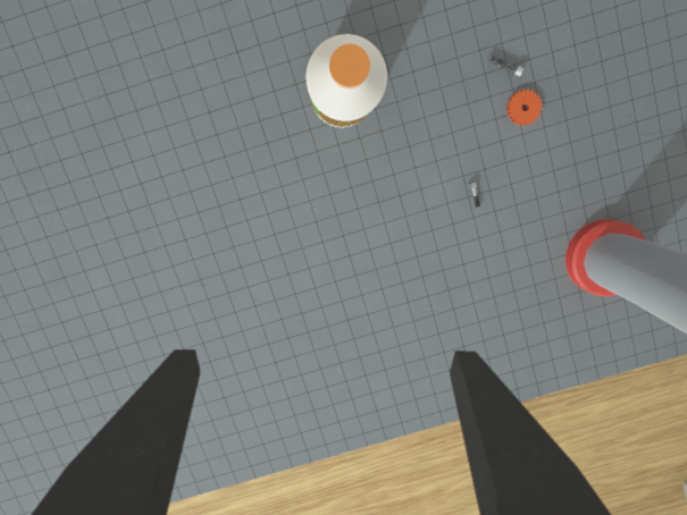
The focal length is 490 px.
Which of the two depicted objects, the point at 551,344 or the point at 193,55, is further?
the point at 551,344

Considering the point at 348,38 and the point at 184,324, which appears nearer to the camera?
the point at 348,38

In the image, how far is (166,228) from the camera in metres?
0.568

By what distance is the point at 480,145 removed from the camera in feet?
1.837

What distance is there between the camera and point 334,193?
56.6 centimetres

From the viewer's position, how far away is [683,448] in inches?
59.77

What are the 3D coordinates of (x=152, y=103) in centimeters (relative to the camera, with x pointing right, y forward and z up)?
(-21.2, 53.8, 17.1)

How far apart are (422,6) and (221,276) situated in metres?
0.379

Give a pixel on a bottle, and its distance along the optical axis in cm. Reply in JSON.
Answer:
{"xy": [345, 75], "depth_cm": 35.7}

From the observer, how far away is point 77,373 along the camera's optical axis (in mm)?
602

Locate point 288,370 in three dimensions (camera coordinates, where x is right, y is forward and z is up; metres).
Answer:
(-0.068, 0.610, -0.141)

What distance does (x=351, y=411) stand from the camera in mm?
625

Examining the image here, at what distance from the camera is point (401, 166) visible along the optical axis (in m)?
0.562

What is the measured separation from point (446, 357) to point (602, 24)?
1.374 feet

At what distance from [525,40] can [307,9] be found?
9.49 inches

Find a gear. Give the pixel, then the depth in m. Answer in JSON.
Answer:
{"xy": [530, 109], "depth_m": 0.546}

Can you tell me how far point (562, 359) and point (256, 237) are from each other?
0.410m

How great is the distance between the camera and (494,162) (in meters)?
0.565

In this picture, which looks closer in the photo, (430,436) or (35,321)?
(35,321)

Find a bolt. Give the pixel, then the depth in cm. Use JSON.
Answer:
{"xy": [475, 193], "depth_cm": 56.4}
